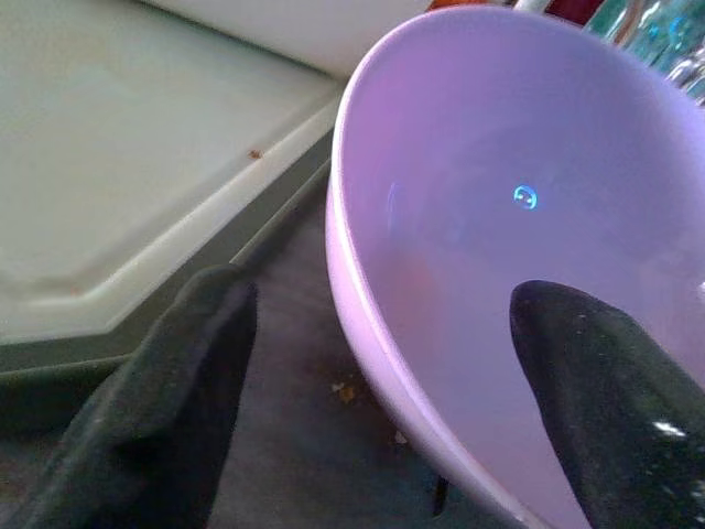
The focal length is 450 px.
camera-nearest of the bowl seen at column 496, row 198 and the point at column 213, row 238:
point at column 213, row 238
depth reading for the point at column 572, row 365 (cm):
7.6
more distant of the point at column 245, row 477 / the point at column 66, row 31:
point at column 66, row 31
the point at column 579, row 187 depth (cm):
16.8
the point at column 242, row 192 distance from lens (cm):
13.6
